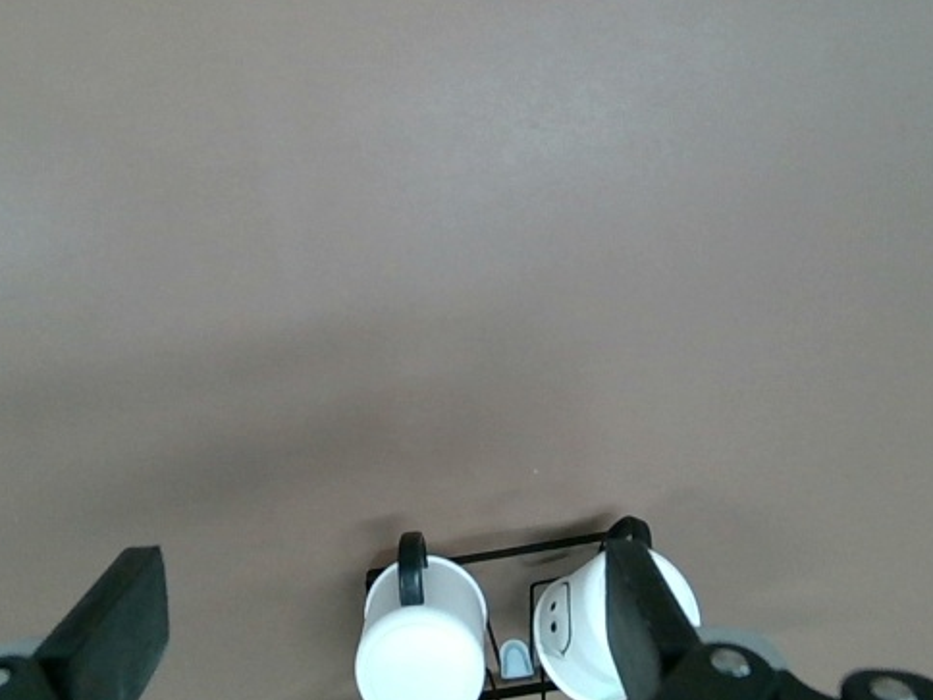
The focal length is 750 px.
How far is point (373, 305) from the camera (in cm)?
61.7
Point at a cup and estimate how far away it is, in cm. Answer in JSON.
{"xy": [421, 668], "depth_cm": 48.1}
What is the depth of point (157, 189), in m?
0.61
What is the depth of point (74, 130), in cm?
60.4
